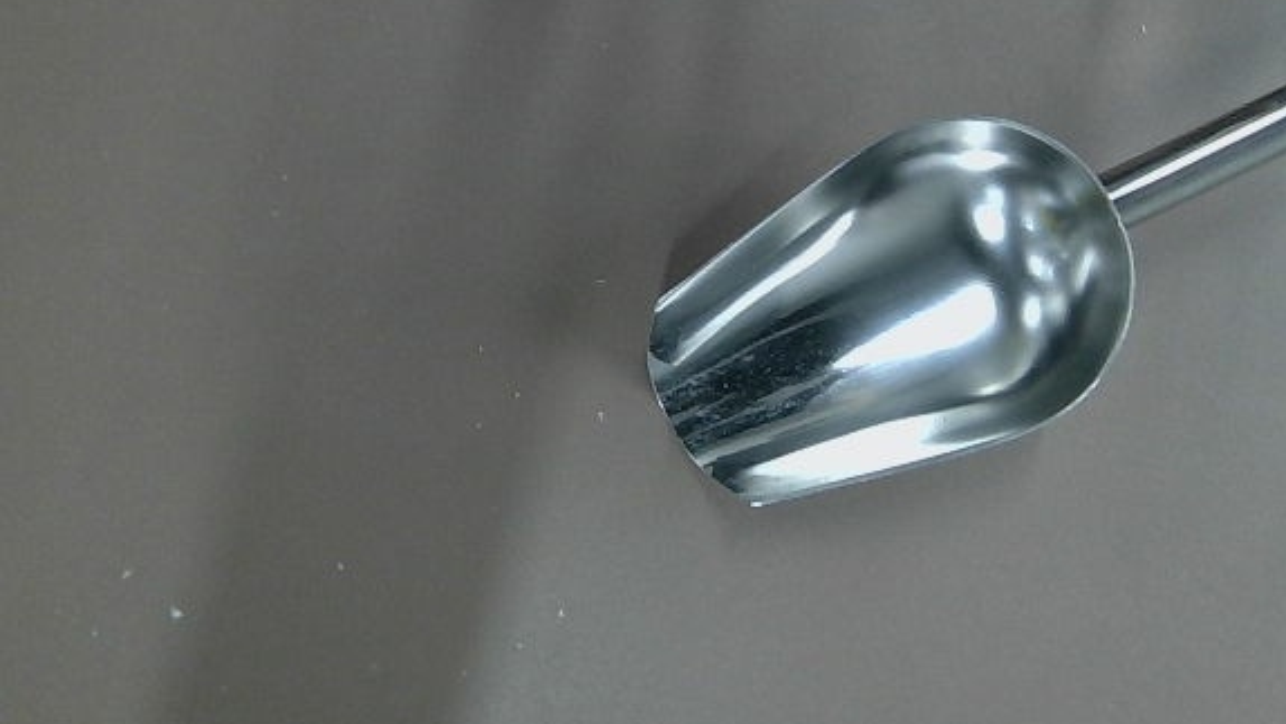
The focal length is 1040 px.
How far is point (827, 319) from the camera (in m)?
0.324
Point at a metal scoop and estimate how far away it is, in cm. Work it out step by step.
Location: (899, 312)
Edge pixels: (999, 120), (1077, 400)
Size in the image = sqrt((1077 - 999)^2 + (400 - 120)^2) = 291 px
Actual size: about 8.7 cm
Depth = focal length * actual size / size in the image = 1040 * 8.7 / 291 = 31.1 cm
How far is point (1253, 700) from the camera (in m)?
0.343
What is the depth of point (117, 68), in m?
0.330
